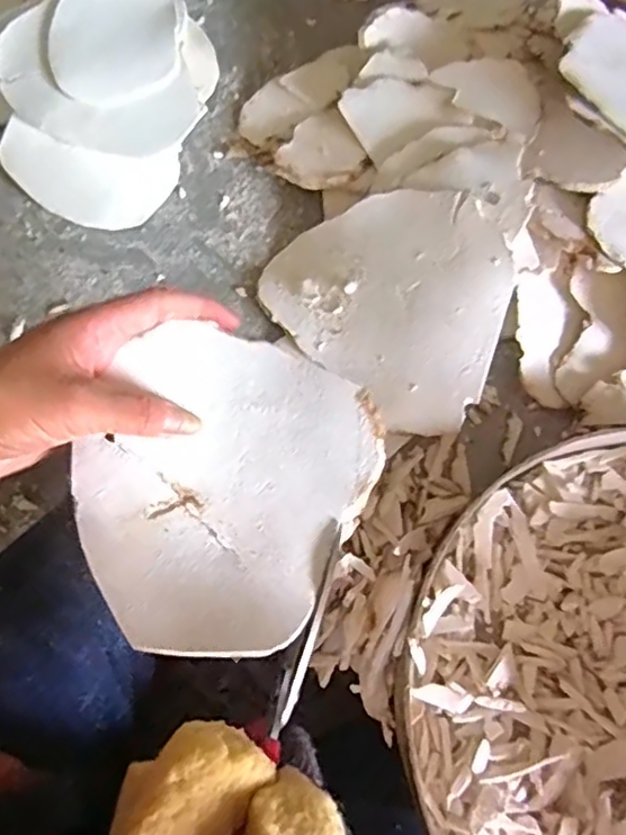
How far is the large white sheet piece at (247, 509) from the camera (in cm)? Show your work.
Opposite edges: (214, 325), (214, 657)
Actual size ≈ 15.7 cm
Apparent size = 657 − 325 = 332 px
Focal length ≈ 670 px
Distance = focal length × actual size ÷ apparent size = 670 × 15.7 ÷ 332 = 31.7 cm
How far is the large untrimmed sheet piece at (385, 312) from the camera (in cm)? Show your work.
Opposite edges: (281, 250), (460, 427)
Actual size ≈ 17.0 cm
Apparent size = √((460 − 281)² + (427 − 250)²) = 252 px
Distance = focal length × actual size ÷ apparent size = 670 × 17.0 ÷ 252 = 45.2 cm
